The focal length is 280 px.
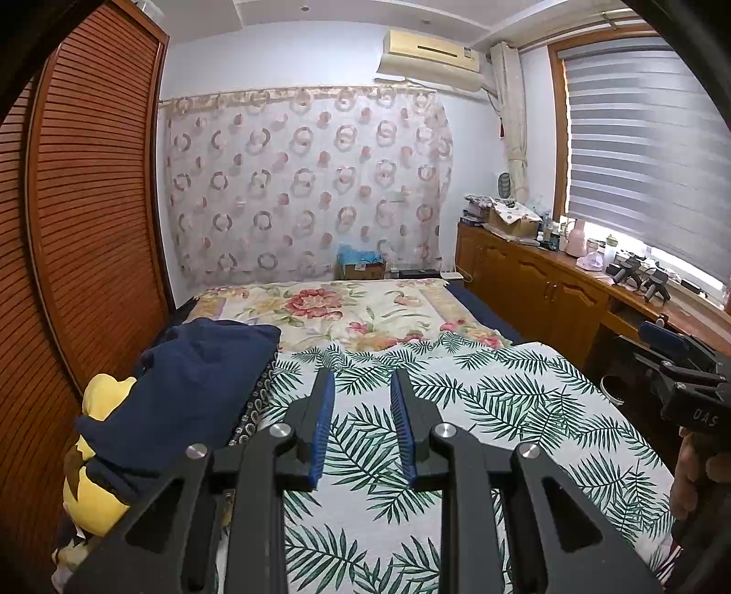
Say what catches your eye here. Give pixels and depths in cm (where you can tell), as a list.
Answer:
- navy clothes (182,388): 23.9 cm
- yellow plush toy (96,498)

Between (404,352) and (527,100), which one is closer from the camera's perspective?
(404,352)

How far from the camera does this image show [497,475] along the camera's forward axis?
62 mm

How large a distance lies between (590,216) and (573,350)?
0.946 m

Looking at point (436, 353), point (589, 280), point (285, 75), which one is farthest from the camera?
point (285, 75)

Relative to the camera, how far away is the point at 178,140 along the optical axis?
150.2cm

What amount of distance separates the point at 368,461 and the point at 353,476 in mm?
27

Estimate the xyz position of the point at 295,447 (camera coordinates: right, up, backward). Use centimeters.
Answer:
(-2.0, -4.2, -7.4)

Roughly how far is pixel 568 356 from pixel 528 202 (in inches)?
50.27

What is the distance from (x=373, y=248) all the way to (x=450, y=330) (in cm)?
125.8

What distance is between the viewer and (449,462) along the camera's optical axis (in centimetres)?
6.6

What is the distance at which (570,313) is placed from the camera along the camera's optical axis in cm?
118.5

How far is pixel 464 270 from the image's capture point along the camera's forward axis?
2.288 m

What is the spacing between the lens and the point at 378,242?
2.183 meters

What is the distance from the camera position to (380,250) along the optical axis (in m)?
2.205

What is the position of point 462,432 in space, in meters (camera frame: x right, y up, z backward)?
(0.030, -0.039, -0.075)

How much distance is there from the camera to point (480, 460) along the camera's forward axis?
6.3 cm

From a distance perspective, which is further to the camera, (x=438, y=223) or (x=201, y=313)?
(x=438, y=223)
